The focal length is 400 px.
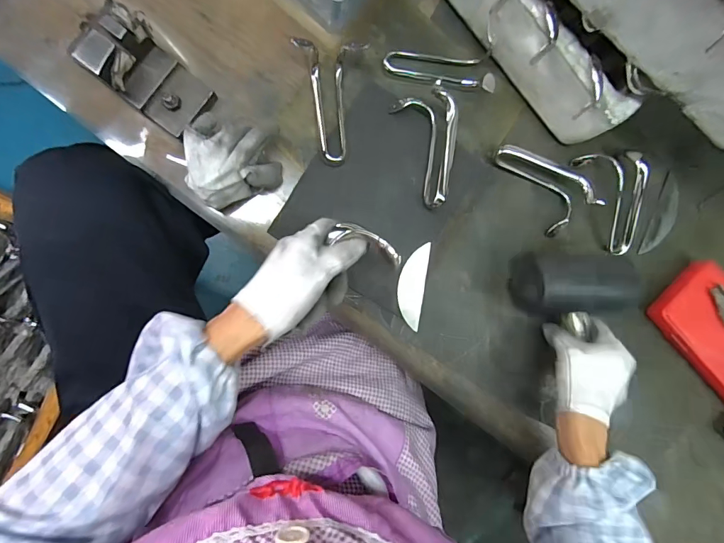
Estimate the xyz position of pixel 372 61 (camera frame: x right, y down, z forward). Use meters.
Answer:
(0.012, -0.238, 0.456)

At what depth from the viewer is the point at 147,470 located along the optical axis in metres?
0.297

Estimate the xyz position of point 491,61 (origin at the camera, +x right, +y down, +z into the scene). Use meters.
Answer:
(0.150, -0.244, 0.468)

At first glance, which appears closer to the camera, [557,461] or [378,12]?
[557,461]

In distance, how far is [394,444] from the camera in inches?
18.24

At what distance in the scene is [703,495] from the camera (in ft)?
1.746

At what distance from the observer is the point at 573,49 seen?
396mm

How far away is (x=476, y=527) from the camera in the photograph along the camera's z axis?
132.4 centimetres

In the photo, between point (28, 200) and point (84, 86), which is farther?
point (84, 86)

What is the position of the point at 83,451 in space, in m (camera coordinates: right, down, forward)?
(-0.200, 0.130, 0.290)

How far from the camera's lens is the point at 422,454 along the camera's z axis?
0.495 m

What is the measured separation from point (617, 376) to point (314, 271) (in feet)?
1.020

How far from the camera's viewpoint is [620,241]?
1.623ft

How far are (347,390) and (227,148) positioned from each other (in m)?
0.321

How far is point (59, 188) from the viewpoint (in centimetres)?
36.3

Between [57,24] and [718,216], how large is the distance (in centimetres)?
81.0

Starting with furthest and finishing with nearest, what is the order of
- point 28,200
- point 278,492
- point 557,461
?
point 557,461, point 28,200, point 278,492

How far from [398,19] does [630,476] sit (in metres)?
0.523

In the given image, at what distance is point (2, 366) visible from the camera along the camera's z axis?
1.623 ft

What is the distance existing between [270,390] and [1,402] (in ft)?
1.229

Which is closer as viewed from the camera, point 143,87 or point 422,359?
point 143,87

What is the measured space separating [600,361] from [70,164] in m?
0.530

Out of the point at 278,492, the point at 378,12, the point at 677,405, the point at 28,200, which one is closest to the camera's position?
the point at 278,492
